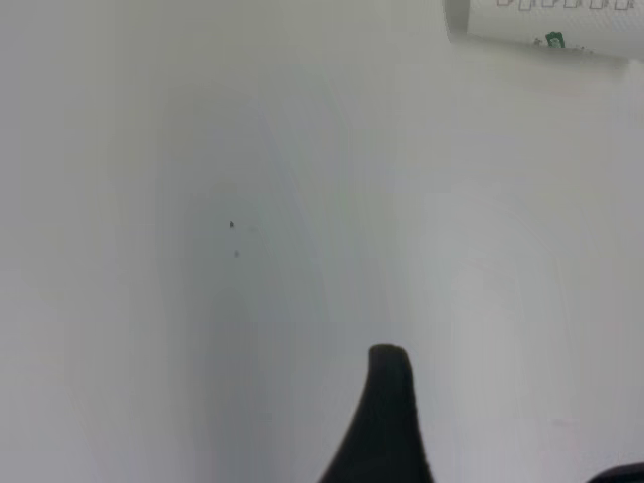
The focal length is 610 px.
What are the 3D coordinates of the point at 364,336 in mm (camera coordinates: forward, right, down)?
(445, 26, 64)

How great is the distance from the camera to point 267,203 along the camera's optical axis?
45.7cm

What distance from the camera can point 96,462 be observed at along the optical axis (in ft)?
1.47

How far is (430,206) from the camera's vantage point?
0.45 metres

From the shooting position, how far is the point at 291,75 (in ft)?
1.52

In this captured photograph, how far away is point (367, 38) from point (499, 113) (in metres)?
0.11

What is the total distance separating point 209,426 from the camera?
0.45 m

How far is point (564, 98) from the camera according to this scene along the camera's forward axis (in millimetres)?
454

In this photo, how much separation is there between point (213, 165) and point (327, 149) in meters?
0.09

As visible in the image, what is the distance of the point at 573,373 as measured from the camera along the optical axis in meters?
0.44

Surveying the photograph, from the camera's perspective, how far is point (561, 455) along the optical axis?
0.43m

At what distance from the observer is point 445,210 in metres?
0.45

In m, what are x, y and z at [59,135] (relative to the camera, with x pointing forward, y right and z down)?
(0.469, -0.203, -0.086)

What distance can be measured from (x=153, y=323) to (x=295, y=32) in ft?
0.79

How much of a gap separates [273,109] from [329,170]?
6.3 centimetres

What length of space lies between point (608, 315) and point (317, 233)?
21.4cm

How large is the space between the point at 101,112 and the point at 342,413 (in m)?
0.29

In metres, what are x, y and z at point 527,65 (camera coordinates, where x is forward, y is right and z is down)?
(0.458, 0.146, -0.135)
